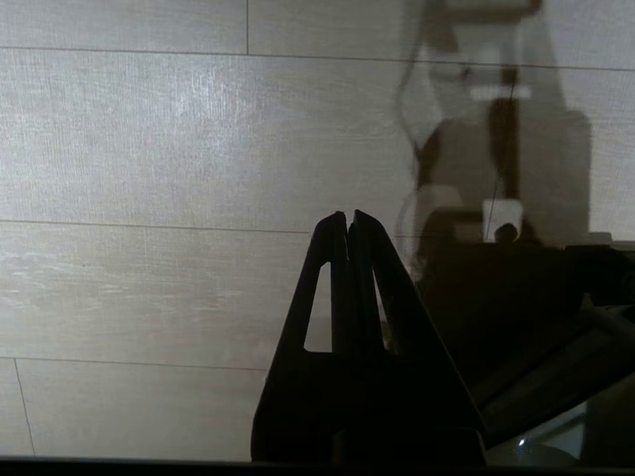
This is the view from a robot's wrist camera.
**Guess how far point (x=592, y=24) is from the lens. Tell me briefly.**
I'd estimate 44.5 centimetres.

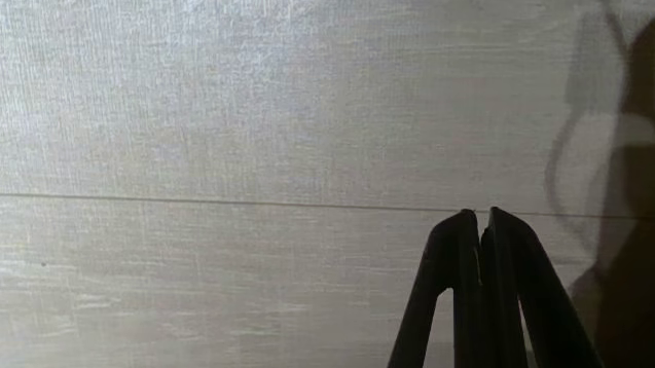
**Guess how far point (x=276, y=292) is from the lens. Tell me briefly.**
I'd estimate 51.4 centimetres.

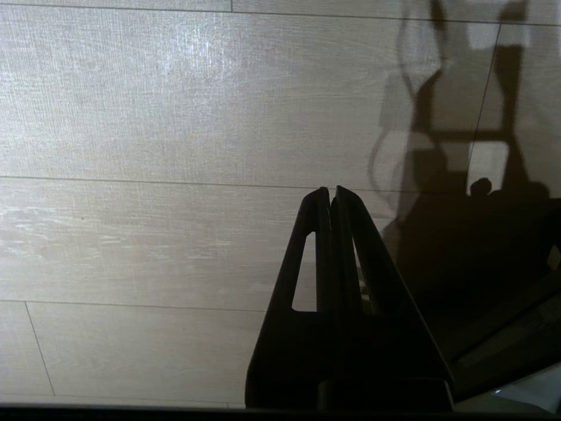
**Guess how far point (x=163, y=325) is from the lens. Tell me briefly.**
I'd estimate 58.5 centimetres.

